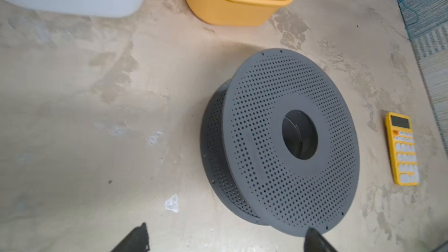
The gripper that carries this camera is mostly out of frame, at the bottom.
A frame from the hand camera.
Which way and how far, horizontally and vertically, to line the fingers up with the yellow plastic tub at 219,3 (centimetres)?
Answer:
0.3 left, 10.3 up
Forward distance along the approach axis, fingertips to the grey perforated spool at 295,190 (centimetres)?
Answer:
9.3
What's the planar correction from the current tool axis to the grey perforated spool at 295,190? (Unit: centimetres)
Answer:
7.4 right, 6.0 down
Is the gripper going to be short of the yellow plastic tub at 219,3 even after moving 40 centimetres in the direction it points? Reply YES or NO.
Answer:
NO
